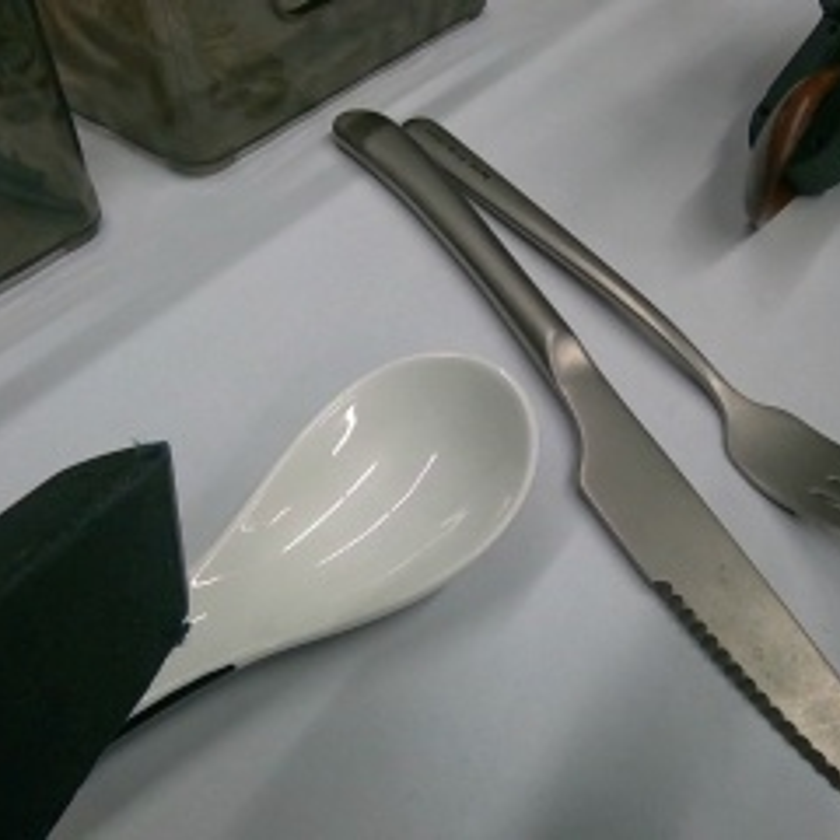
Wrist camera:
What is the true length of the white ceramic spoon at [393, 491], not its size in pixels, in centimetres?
7.4 centimetres
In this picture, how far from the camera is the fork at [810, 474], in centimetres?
16.0 centimetres
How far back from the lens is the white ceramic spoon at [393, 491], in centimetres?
13.8 centimetres
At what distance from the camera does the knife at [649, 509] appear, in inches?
5.9 inches
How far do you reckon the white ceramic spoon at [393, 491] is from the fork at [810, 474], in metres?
0.088 metres
